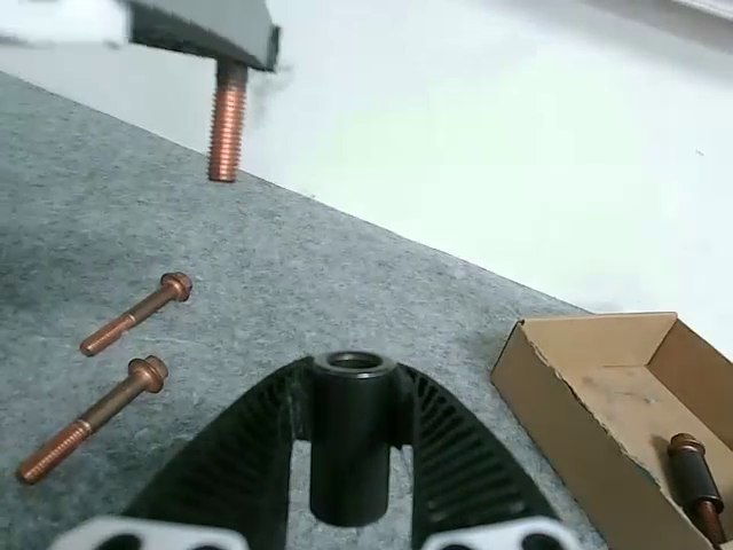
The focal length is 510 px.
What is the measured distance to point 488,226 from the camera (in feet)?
1.502

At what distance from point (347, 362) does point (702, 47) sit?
0.370 meters

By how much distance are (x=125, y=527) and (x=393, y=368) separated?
0.208ft

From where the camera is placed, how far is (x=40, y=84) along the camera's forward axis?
54.8 centimetres

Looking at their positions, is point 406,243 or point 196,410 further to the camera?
point 406,243

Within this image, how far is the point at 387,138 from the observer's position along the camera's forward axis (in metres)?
0.451

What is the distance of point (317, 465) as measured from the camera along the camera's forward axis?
0.385ft

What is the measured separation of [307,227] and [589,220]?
238mm

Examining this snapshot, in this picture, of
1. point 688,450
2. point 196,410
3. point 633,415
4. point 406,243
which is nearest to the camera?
point 196,410

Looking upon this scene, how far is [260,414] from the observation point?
10.2cm

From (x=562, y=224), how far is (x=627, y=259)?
0.198ft

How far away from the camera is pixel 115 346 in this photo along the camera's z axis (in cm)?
27.9

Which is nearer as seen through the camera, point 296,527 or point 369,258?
point 296,527

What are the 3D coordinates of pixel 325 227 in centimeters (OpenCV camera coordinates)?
(-4.9, -4.3, 45.9)

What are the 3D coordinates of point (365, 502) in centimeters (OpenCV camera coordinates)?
(-0.3, 5.1, 11.7)

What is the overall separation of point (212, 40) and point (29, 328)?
0.762 ft

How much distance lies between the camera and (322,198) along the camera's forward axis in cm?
49.8

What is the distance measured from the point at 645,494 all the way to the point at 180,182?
41.4 cm

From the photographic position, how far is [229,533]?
0.071 meters

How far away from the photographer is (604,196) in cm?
41.8

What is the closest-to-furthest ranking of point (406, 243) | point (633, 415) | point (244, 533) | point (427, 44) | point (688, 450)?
1. point (244, 533)
2. point (688, 450)
3. point (633, 415)
4. point (427, 44)
5. point (406, 243)

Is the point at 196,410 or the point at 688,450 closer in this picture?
the point at 196,410

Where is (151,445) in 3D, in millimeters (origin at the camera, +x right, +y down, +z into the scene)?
(-104, 77, 236)
